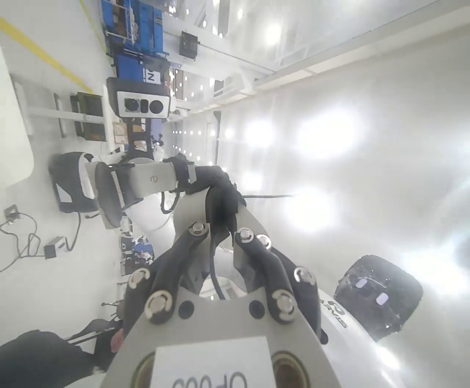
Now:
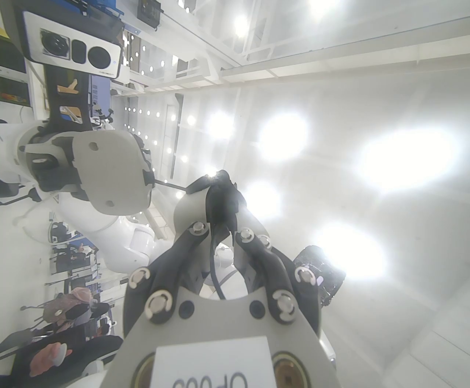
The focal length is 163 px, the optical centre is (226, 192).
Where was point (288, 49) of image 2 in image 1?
[326, 42]
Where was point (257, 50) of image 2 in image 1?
[291, 53]
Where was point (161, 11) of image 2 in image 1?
[198, 43]
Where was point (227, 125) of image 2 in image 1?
[264, 133]
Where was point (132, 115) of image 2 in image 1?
[178, 136]
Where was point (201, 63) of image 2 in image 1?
[235, 79]
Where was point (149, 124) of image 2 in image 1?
[193, 142]
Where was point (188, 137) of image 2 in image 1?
[227, 150]
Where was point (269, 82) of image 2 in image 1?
[306, 81]
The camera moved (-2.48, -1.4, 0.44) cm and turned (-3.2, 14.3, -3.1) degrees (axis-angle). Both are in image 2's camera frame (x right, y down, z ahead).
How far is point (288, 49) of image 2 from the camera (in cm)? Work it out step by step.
In image 1: (326, 42)
Lens distortion: small
Corrected for the turn = (326, 42) rotated by (3.2, -14.3, 3.1) degrees = (287, 48)
Parallax in x = 287 - 288 = -1 px, too small to triangulate
Estimated depth ≈ 385.3 cm
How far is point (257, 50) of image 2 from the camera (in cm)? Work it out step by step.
In image 1: (291, 53)
Lens distortion: small
Corrected for the turn = (291, 53) rotated by (3.2, -14.3, 3.1) degrees = (257, 50)
Parallax in x = 257 - 257 = 0 px, too small to triangulate
Estimated depth ≈ 436.2 cm
